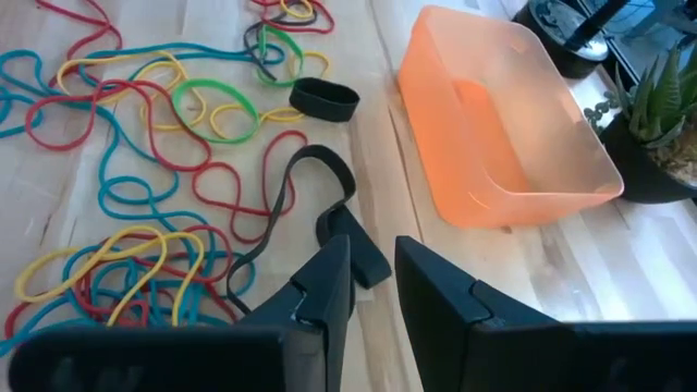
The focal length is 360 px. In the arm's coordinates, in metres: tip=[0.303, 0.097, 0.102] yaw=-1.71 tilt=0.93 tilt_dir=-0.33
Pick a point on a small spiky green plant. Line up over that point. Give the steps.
Small spiky green plant: pixel (659, 103)
Spot straight below the gripper: (316, 326)
Gap right in the picture ≈ 0.272 m
Gap up in the picture ≈ 0.177 m
Picture right, in the arm's axes = (cos(yaw), sin(yaw)) = (cos(-1.71), sin(-1.71)) = (-0.139, -0.990)
Picture up, in the arm's axes = (-sin(yaw), cos(yaw)) = (0.990, -0.139)
Move = gap right × picture right + gap up × picture up = 0.272 × (-0.139, -0.990) + 0.177 × (0.990, -0.139) = (0.137, -0.294) m
New position = tip + move = (0.303, 0.097) + (0.137, -0.294) = (0.440, -0.197) m
Distance to move = √(0.137² + (-0.294)²) = 0.324 m
Lined up to begin with (within 0.02 m)? 0.324 ≥ 0.02, so no
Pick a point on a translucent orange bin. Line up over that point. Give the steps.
Translucent orange bin: pixel (518, 167)
Spot straight below the gripper: (316, 326)
Gap right in the picture ≈ 0.188 m
Gap up in the picture ≈ 0.153 m
Picture right, in the arm's axes = (cos(yaw), sin(yaw)) = (cos(-1.71), sin(-1.71)) = (-0.139, -0.990)
Picture up, in the arm's axes = (-sin(yaw), cos(yaw)) = (0.990, -0.139)
Move = gap right × picture right + gap up × picture up = 0.188 × (-0.139, -0.990) + 0.153 × (0.990, -0.139) = (0.125, -0.207) m
New position = tip + move = (0.303, 0.097) + (0.125, -0.207) = (0.428, -0.110) m
Distance to move = √(0.125² + (-0.207)²) = 0.242 m
Lined up to begin with (within 0.02 m)? 0.242 ≥ 0.02, so no
